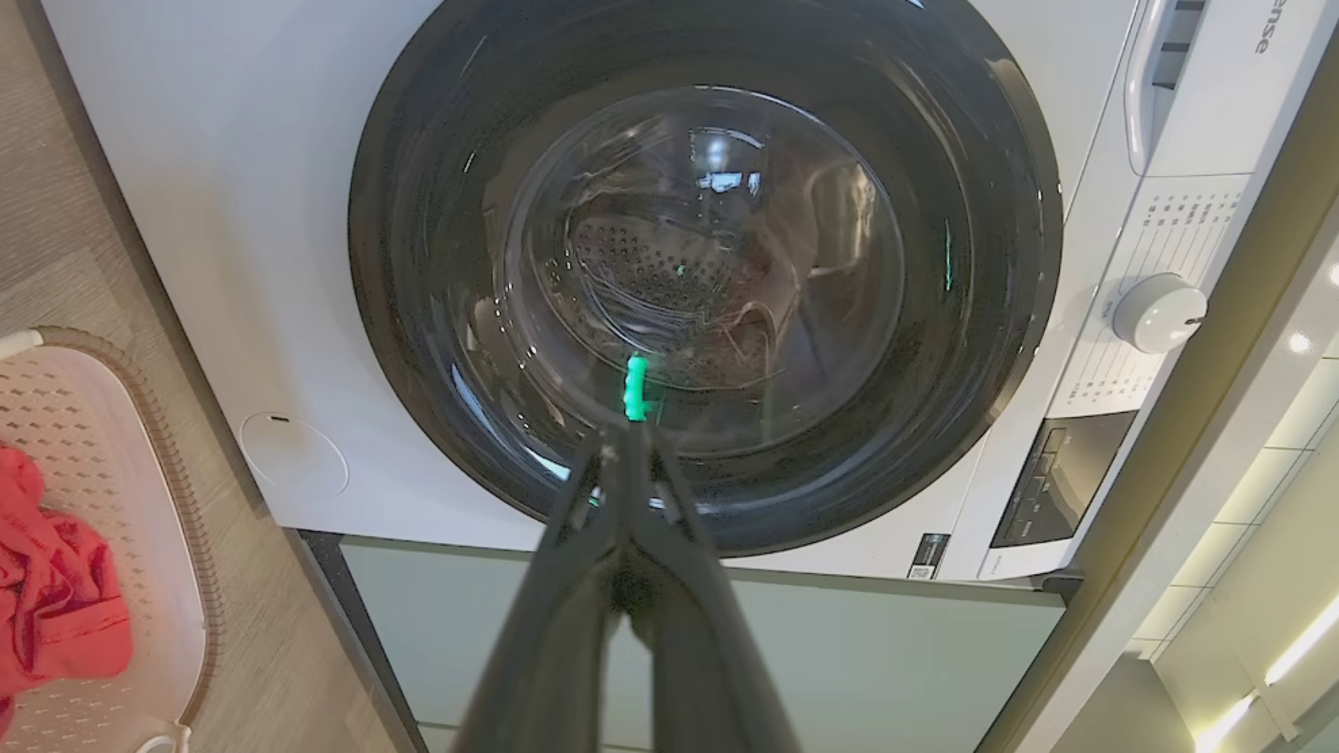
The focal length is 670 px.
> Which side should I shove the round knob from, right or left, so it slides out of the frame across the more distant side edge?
Right
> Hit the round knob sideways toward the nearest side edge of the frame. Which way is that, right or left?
Right
